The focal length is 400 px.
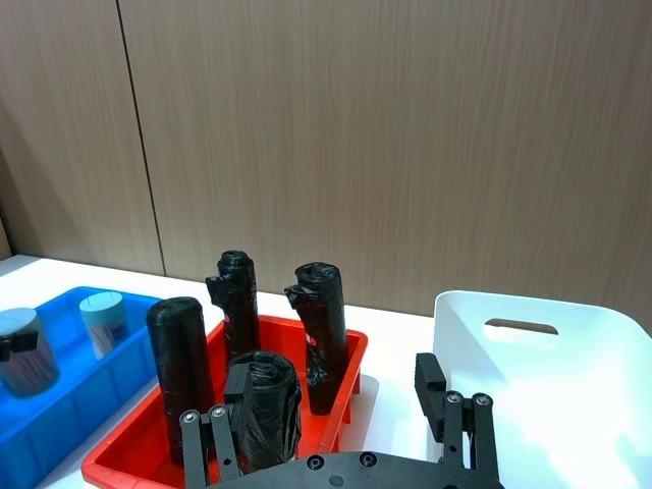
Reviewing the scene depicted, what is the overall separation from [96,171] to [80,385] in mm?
462

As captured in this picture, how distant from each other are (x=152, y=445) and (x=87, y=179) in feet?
1.816

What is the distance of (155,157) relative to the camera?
2.205ft

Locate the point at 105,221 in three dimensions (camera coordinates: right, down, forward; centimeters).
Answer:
(-41.3, -4.4, 75.3)

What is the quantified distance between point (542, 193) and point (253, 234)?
0.431m

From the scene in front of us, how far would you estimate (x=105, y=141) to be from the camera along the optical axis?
688 mm

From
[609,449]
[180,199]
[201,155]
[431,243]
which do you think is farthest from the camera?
[180,199]

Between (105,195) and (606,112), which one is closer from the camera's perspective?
(606,112)

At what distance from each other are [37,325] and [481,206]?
0.530 m

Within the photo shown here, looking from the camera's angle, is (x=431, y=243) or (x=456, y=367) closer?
(x=456, y=367)

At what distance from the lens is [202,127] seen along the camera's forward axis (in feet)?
2.058

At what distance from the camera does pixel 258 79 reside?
57.3 centimetres

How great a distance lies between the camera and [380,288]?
633mm

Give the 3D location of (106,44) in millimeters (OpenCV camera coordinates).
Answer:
(-340, -314, 620)

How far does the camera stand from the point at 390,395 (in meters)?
0.464

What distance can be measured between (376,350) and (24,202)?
750mm

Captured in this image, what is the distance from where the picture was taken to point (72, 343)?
548mm

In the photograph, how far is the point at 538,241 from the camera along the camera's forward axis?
1.754ft

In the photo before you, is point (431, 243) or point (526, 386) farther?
point (431, 243)

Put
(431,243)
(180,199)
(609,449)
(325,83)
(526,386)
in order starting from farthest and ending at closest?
(180,199) > (431,243) > (325,83) > (526,386) > (609,449)

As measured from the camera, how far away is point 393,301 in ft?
2.082

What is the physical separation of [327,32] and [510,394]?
50.0 cm

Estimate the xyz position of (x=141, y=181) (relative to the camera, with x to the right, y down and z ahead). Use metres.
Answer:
(-0.319, -0.111, 0.698)
